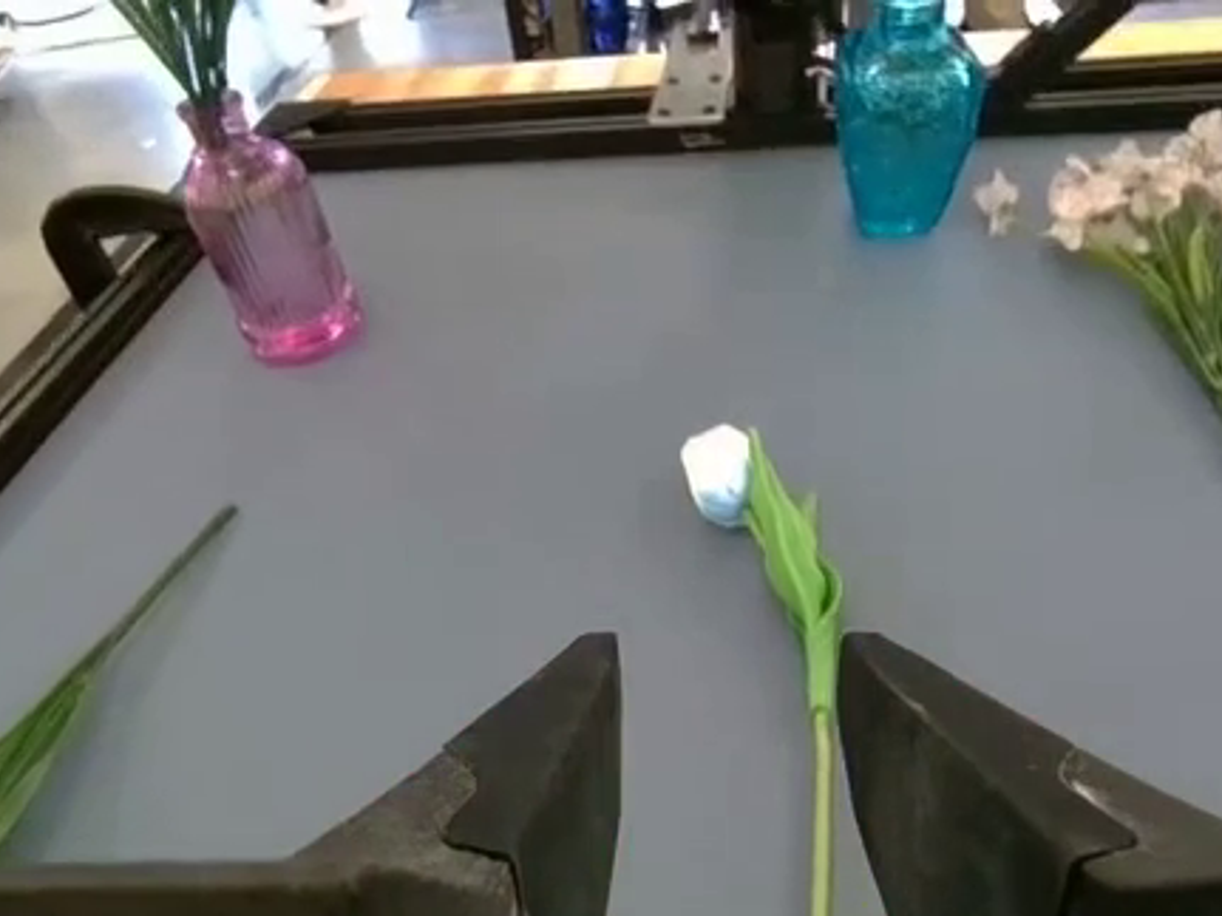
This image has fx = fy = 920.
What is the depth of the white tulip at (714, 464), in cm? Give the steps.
Physical size ≈ 4.0 cm
Edges: (714, 426), (714, 523)
Size in the image = 523 - 426 = 97 px
Distance = focal length · physical size / size in the image = 920 · 4.0 / 97 = 37.9 cm
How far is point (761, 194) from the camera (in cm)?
56.2
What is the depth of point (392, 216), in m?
0.59
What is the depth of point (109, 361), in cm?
50.8
